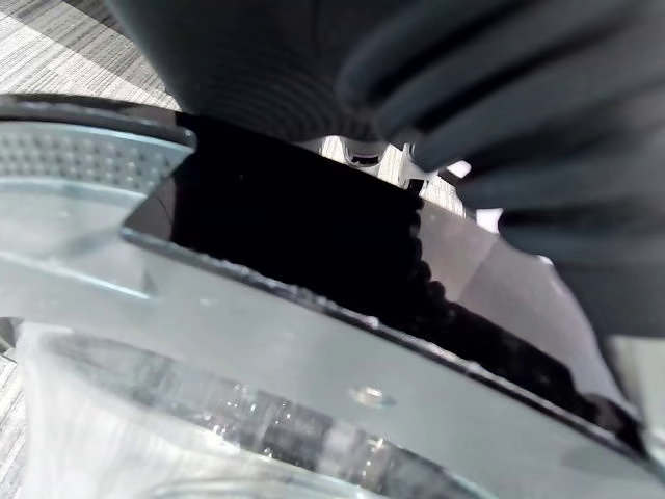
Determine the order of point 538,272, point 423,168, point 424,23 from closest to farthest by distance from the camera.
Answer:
point 424,23
point 423,168
point 538,272

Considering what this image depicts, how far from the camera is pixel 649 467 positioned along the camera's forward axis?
0.063 metres

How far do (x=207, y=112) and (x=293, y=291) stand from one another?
4.2 cm

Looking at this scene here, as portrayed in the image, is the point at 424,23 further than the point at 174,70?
No

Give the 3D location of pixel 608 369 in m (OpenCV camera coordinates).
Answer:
(0.053, 0.020, 0.064)

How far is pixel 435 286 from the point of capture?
0.071m

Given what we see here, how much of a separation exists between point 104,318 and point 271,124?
0.321ft

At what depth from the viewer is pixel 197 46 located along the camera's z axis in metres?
0.053

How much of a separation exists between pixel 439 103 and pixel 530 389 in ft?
0.180

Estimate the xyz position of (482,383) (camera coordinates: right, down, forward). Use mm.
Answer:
(27, 22, 63)

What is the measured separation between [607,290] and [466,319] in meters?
0.024

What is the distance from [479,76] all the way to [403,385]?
0.196 ft

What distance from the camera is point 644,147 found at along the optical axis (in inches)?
1.63

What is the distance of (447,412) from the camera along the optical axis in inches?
2.93

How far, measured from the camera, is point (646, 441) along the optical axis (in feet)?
0.207

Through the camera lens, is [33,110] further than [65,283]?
No

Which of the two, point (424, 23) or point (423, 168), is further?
point (423, 168)

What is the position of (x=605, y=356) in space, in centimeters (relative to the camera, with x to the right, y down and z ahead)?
(5.0, 1.6, 6.1)

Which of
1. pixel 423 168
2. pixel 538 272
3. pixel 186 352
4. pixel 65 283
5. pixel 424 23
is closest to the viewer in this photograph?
pixel 424 23

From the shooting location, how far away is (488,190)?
0.180 feet

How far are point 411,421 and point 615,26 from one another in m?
0.082

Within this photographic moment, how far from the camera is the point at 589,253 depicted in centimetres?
5.1

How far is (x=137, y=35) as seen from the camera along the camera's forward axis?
61 mm
